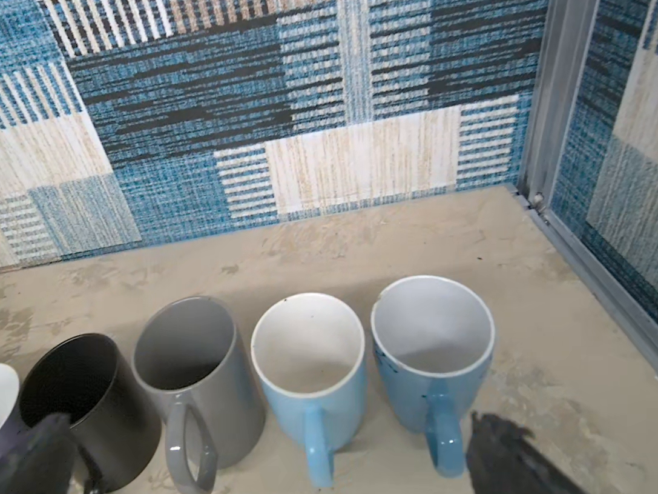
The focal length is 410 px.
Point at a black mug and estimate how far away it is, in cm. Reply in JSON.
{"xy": [82, 383], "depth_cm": 36.9}
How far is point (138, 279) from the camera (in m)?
0.54
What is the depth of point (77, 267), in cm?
58.4
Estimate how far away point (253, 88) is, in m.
0.50
